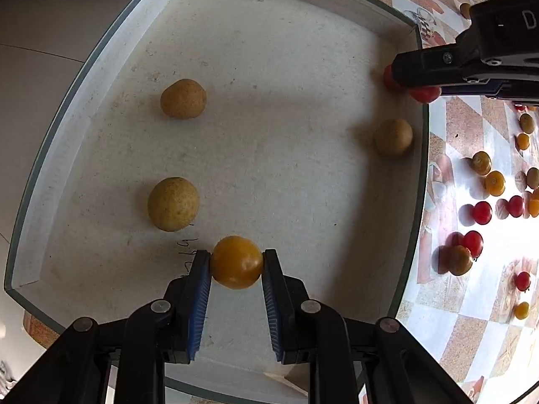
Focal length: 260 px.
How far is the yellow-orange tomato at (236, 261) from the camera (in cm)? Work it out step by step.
Real span ≈ 2.3 cm
Edge pixels: (228, 287), (244, 238)
Span in pixels = √((244 - 228)² + (287 - 238)²) = 52 px
Depth = focal length × real span / span in pixels = 260 × 2.3 / 52 = 11.5 cm
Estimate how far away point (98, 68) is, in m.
0.134
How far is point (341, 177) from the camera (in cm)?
15.1
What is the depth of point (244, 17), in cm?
17.0
